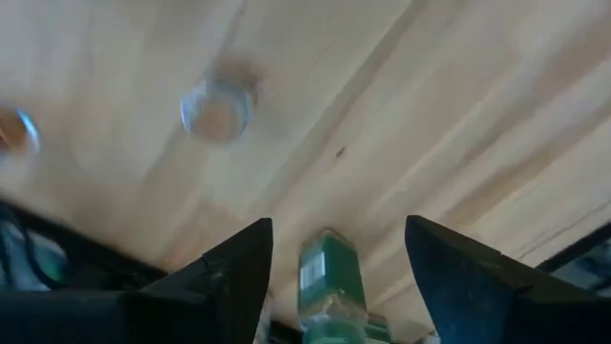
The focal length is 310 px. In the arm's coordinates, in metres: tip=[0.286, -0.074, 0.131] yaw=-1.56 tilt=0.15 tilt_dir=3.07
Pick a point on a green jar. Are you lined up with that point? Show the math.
Green jar: at (328, 281)
Going straight down, the gripper lands at: (323, 108)
Offset right in the picture: about 0.004 m
Offset up in the picture: about -0.117 m
Picture right, in the arm's axes = (cos(yaw), sin(yaw)) = (cos(-1.56), sin(-1.56)) = (0.011, -1.000)
Picture up, in the arm's axes = (-sin(yaw), cos(yaw)) = (1.000, 0.011)
Move = offset right * picture right + offset up * picture up = 0.004 * (0.011, -1.000) + (-0.117) * (1.000, 0.011) = (-0.117, -0.005) m
New position = tip + move = (0.286, -0.074) + (-0.117, -0.005) = (0.169, -0.079) m
Length of the move = sqrt((-0.117)^2 + (-0.005)^2) = 0.117 m
Lined up (within 0.02 m)? 0.117 >= 0.02, so no
